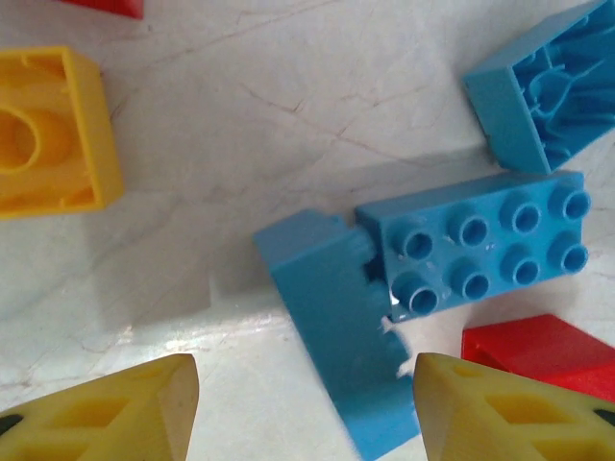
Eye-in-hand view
Q1. If a divider is placed between the yellow lego near (59, 157) and the red lego near (541, 348), on which side of it in the image does the red lego near (541, 348) end up, right or left?
A1. right

Q2. Suppose the picture is spun 180°: on which side of the yellow lego near (59, 157) does the long blue studded brick near (466, 242) land, right or left?
A2. left

Q3. Which side should I shove the blue lego near (543, 93) from, left or right, so it slides out of the frame across the more distant side edge?
A3. right

Q4. Suppose someone pokes the blue lego near (543, 93) so it slides right in the picture; does it go away from the centre or toward the centre of the frame?
A4. away from the centre

